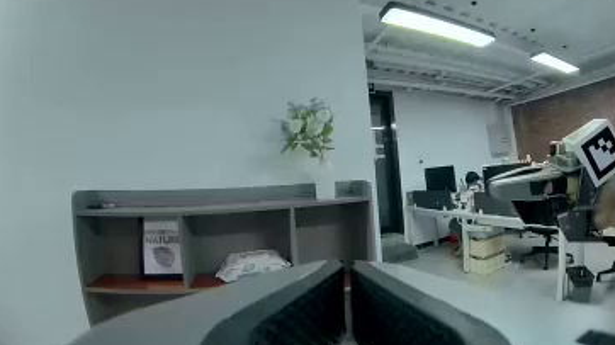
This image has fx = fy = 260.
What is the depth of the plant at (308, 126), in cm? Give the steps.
True size: about 15.0 cm
Endpoints: (308, 104), (308, 153)
Size in the image = 153 - 104 = 49 px
Distance = focal length * true size / size in the image = 260 * 15.0 / 49 = 79.6 cm
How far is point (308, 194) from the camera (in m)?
0.862
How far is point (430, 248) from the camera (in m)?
3.922
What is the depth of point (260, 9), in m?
0.914
